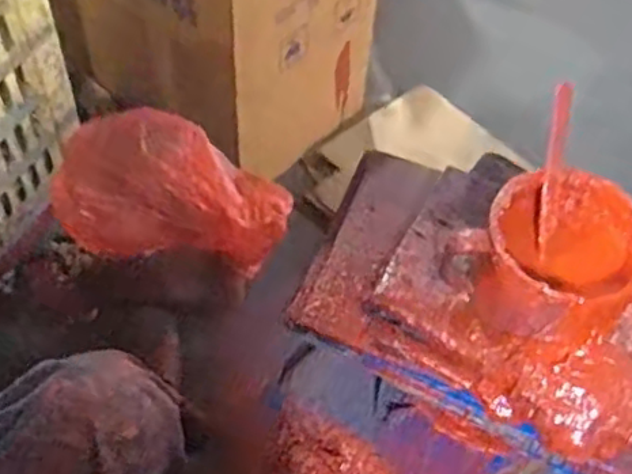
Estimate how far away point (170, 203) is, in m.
0.842
